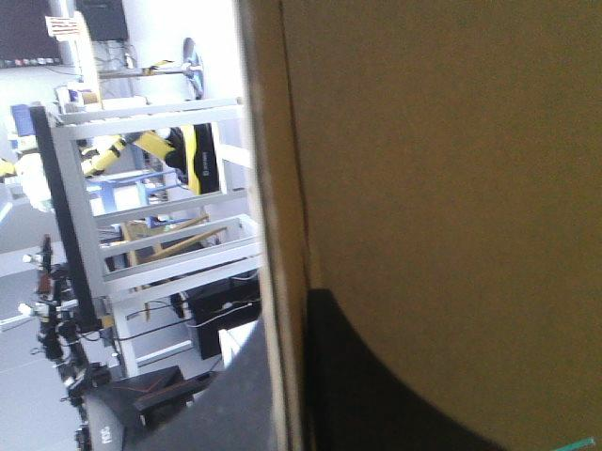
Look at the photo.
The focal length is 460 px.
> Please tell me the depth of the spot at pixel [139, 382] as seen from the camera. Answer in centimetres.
Approx. 179.6cm
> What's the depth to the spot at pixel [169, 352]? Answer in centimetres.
Approx. 288.5cm
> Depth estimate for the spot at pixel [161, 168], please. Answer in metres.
Approx. 4.591m
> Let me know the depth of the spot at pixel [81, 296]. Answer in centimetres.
Approx. 178.2cm
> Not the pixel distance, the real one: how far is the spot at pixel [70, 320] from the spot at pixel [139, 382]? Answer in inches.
Approx. 14.6in
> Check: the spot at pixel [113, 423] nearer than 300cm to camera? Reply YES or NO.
YES
